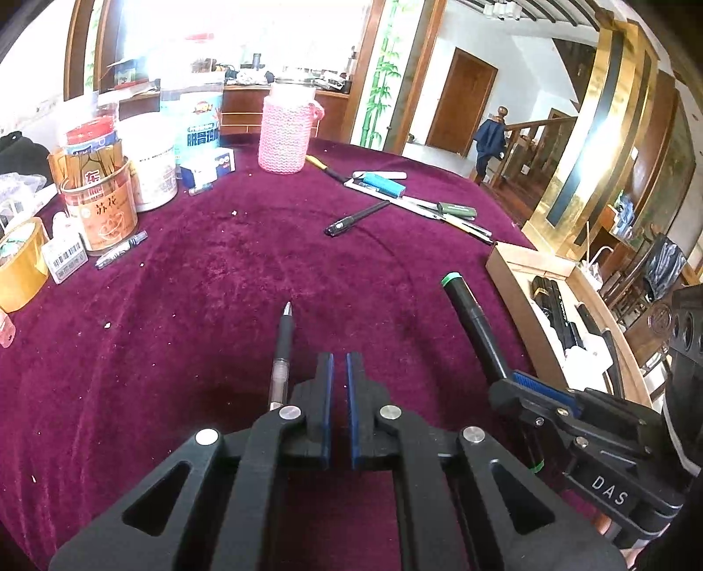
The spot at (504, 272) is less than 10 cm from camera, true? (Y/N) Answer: N.
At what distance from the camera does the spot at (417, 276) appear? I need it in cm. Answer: ~28 cm.
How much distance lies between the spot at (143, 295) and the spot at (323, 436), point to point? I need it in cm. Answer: ~20 cm.
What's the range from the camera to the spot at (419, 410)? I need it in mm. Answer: ~173 mm.
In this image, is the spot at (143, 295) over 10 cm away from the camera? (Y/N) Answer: Y.
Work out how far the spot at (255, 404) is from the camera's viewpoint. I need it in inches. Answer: ~6 in.
